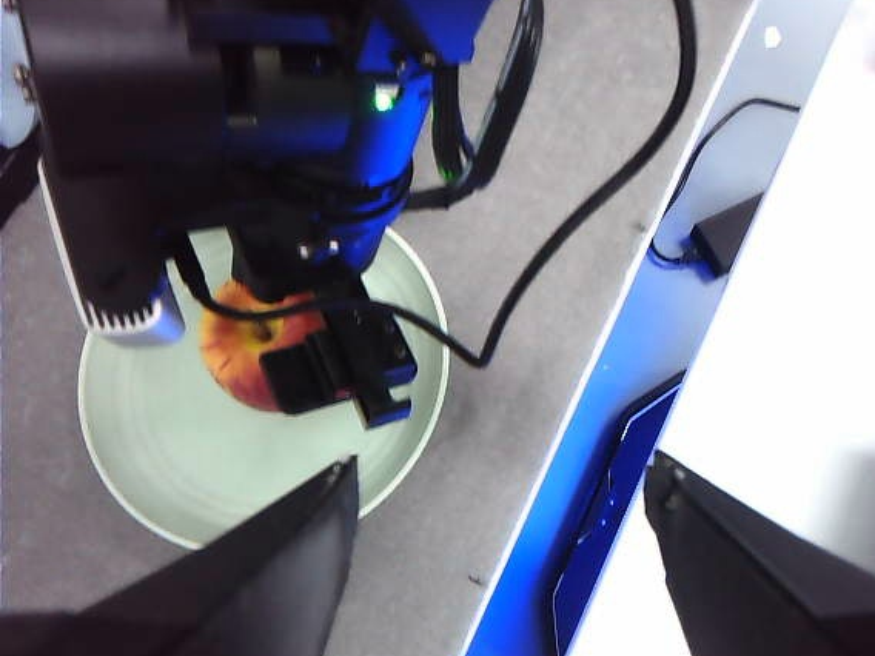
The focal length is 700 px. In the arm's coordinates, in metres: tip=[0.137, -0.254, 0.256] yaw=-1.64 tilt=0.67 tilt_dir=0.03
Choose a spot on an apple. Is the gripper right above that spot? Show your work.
Apple: at (231, 345)
Where the gripper would land: (555, 550)
Offset right in the image ≈ -0.139 m
Offset up in the image ≈ 0.080 m
Image right, in the arm's axes = (cos(yaw), sin(yaw)) = (cos(-1.64), sin(-1.64)) = (-0.069, -0.998)
Image up, in the arm's axes = (-sin(yaw), cos(yaw)) = (0.998, -0.069)
Move = offset right × image right + offset up × image up = -0.139 × (-0.069, -0.998) + 0.080 × (0.998, -0.069) = (0.089, 0.133) m
New position = tip + move = (0.137, -0.254) + (0.089, 0.133) = (0.226, -0.121) m
Distance to move = √(0.089² + 0.133²) = 0.160 m
Lined up (within 0.02 m)? 0.160 ≥ 0.02, so no
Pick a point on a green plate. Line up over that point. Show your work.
Green plate: at (193, 461)
Where the gripper would land: (555, 550)
Offset right in the image ≈ -0.188 m
Offset up in the image ≈ 0.038 m
Image right, in the arm's axes = (cos(yaw), sin(yaw)) = (cos(-1.64), sin(-1.64)) = (-0.069, -0.998)
Image up, in the arm's axes = (-sin(yaw), cos(yaw)) = (0.998, -0.069)
Move = offset right × image right + offset up × image up = -0.188 × (-0.069, -0.998) + 0.038 × (0.998, -0.069) = (0.051, 0.185) m
New position = tip + move = (0.137, -0.254) + (0.051, 0.185) = (0.188, -0.069) m
Distance to move = √(0.051² + 0.185²) = 0.192 m
Lined up to begin with (within 0.02 m)? 0.192 ≥ 0.02, so no
